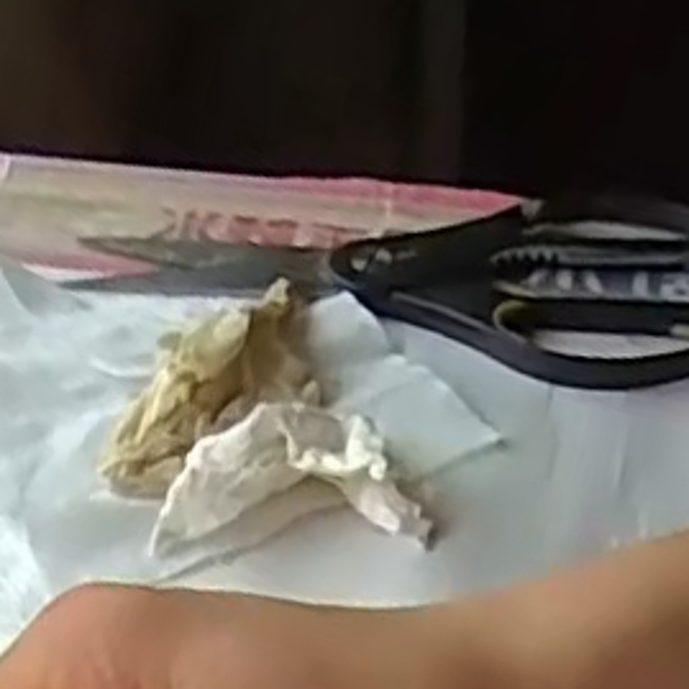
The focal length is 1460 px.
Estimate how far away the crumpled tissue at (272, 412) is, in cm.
41.8
